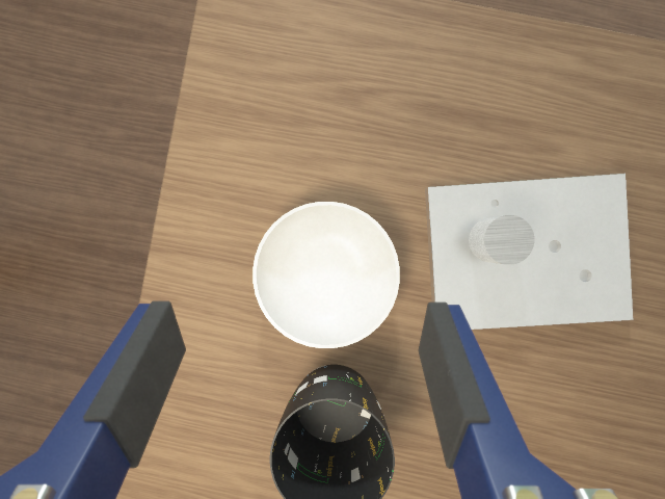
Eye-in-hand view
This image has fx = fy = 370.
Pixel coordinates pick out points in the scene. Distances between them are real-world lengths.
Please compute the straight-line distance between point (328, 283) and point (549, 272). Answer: 203 millimetres.
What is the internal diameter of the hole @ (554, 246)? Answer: 12 millimetres.
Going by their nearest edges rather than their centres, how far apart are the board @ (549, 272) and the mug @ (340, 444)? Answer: 80 millimetres.
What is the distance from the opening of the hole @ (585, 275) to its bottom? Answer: 5 millimetres.
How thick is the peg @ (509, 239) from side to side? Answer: 41 millimetres.
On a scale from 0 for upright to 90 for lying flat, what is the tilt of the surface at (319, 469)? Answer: 5°.
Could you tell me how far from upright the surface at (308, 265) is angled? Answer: 90°.
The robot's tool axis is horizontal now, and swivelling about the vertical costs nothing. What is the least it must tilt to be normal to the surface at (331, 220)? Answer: 45°.
